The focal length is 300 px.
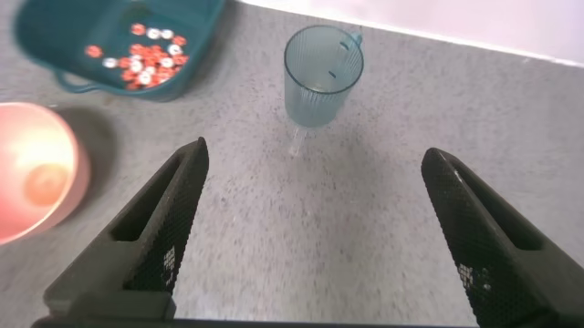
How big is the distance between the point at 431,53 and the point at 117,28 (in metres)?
0.462

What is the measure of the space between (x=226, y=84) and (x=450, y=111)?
32.2cm

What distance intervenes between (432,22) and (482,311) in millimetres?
458

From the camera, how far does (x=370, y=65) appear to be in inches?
17.27

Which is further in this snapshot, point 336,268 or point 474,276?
point 336,268

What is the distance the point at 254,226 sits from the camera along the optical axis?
362mm

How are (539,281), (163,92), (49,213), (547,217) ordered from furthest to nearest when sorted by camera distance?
(547,217) → (163,92) → (49,213) → (539,281)

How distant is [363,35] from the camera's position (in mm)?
453

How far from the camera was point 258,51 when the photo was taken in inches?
16.97

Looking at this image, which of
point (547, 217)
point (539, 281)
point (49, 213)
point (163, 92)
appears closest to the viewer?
point (539, 281)

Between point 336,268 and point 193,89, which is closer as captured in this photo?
point 336,268

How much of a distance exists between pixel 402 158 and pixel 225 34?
31.0cm

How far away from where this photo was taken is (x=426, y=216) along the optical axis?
0.380m

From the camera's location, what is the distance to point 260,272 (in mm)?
348

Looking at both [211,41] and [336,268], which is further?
[211,41]

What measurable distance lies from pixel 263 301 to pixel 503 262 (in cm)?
30.6

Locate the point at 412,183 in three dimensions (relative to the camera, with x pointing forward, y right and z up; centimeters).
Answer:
(39.1, 16.3, -2.2)

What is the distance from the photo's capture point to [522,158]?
0.413 m

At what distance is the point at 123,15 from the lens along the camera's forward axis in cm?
41.8

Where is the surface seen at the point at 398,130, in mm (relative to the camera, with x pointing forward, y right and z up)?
(412, 151, 51)

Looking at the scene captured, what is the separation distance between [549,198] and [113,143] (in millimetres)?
585

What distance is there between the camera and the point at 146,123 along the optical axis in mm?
389

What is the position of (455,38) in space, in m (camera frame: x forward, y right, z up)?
(0.454, 0.256, 0.199)
